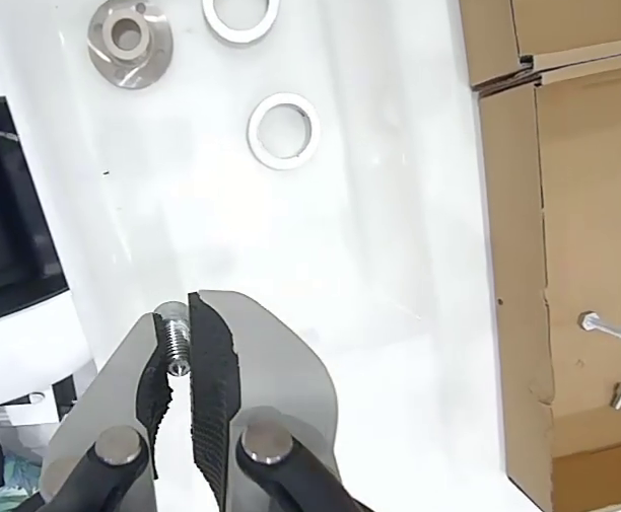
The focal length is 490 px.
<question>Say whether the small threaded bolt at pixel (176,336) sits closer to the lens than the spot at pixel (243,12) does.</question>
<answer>yes</answer>
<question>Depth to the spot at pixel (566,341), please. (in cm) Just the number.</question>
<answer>42.4</answer>
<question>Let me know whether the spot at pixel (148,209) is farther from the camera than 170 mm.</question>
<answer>yes</answer>
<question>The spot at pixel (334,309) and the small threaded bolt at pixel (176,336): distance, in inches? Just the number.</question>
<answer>10.6</answer>
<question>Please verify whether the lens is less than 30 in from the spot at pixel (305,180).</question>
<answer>yes</answer>
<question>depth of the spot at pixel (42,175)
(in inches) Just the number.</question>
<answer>12.8</answer>
